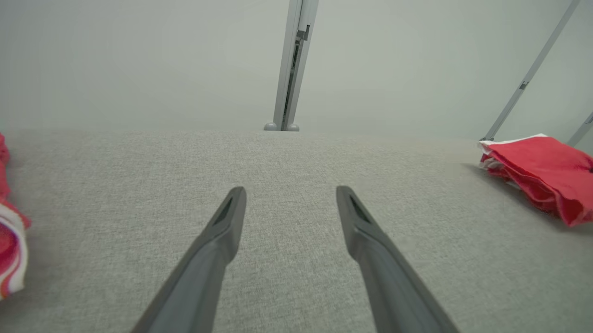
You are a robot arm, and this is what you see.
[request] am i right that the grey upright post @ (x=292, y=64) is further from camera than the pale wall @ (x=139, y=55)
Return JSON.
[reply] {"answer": true}
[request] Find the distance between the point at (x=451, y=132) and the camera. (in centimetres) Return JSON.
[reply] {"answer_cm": 93.8}
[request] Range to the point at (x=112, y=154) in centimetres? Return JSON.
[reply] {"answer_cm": 21.8}
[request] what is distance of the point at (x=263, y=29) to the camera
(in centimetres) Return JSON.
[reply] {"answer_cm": 53.2}
